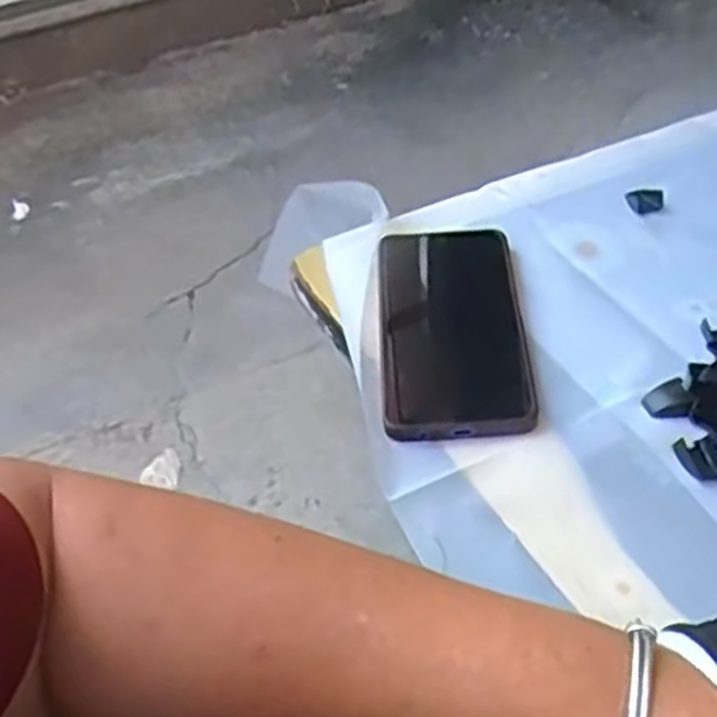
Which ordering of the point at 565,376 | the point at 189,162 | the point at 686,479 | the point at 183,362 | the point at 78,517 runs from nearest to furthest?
the point at 78,517 < the point at 686,479 < the point at 565,376 < the point at 183,362 < the point at 189,162

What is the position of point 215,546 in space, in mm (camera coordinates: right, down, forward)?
(-45, 60, 288)

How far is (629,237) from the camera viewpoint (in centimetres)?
56.2

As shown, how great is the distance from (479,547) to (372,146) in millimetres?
1214

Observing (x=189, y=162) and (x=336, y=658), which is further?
(x=189, y=162)

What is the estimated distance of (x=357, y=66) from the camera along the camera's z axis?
1.684 meters

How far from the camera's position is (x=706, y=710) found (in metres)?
0.251

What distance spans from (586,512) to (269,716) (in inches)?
7.35

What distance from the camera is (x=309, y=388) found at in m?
1.131

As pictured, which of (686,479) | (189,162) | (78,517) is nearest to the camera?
(78,517)

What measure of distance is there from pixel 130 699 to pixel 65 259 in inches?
45.14

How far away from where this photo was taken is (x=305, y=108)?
159.2cm

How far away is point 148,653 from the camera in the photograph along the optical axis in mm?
274

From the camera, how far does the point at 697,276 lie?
0.523 metres

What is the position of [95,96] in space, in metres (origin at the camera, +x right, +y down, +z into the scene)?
(-0.445, -0.442, 1.628)

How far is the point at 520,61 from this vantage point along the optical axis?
1635 mm

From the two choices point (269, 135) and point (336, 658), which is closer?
point (336, 658)

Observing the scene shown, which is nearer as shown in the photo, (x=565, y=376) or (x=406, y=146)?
(x=565, y=376)

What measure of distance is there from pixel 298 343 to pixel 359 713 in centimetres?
91.7

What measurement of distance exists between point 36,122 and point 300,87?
1.463 ft

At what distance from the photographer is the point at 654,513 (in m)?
0.399

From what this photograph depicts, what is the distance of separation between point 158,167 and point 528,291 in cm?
108.0

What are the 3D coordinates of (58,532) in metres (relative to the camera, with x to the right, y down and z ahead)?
(-0.092, 0.054, 0.284)
